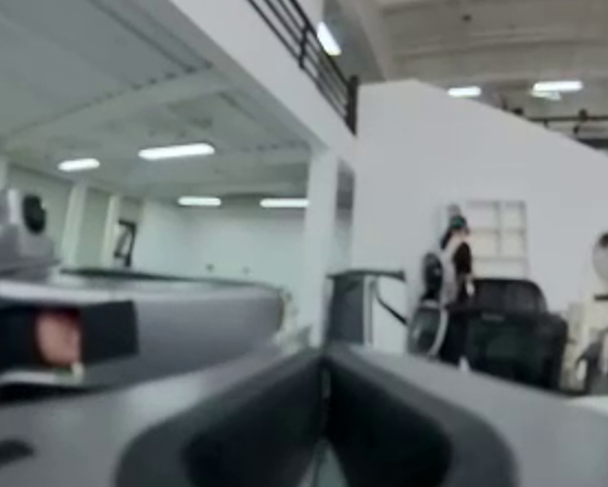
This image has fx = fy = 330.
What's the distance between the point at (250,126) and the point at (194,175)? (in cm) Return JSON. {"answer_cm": 236.7}
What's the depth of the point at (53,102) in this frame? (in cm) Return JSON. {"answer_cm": 295.5}
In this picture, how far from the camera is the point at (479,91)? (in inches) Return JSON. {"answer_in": 245.4}
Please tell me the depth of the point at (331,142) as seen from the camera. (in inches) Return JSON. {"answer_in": 134.9}
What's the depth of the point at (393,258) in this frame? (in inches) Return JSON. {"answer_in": 145.1}
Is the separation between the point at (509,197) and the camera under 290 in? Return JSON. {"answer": true}
